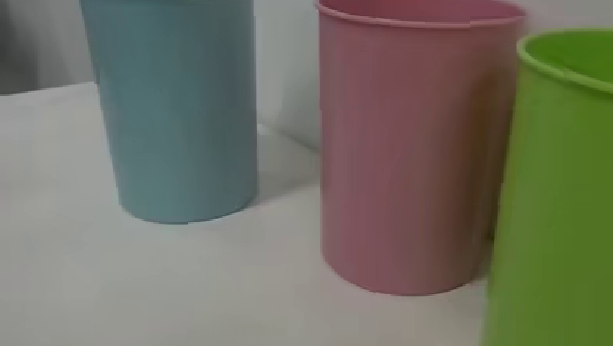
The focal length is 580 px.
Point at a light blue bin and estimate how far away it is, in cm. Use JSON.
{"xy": [174, 96], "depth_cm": 51.4}
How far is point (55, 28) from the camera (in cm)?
135.7
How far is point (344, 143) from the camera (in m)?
0.440
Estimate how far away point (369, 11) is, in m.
0.512
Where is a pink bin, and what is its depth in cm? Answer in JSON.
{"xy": [413, 159], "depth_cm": 42.2}
